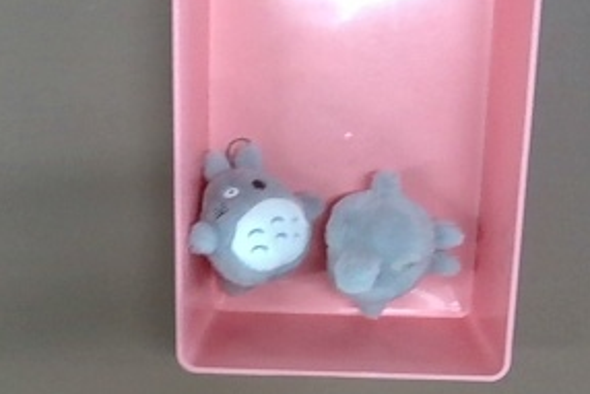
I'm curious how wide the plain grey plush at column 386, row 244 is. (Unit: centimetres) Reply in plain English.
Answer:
It's about 8.9 centimetres across.
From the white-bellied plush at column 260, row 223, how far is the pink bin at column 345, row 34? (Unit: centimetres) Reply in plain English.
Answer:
Close to 16.5 centimetres.
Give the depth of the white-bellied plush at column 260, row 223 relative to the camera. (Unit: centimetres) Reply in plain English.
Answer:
That's 58.9 centimetres.
